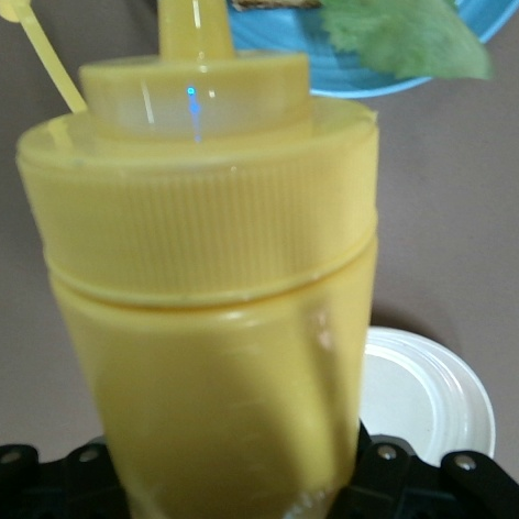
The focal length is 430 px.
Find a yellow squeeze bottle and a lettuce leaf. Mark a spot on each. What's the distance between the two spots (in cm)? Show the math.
Yellow squeeze bottle: pixel (203, 202), depth ≈ 6.9 cm
Lettuce leaf: pixel (406, 34), depth ≈ 18.3 cm
Gap in the image plane ≈ 10.8 cm
Depth gap = 18.3 − 6.9 = 11.4 cm
Distance = √(gap in the image plane² + depth gap²) = √(10.8² + 11.4²) = 15.7 cm
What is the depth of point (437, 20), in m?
0.180
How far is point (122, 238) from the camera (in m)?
0.069
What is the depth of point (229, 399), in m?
0.080
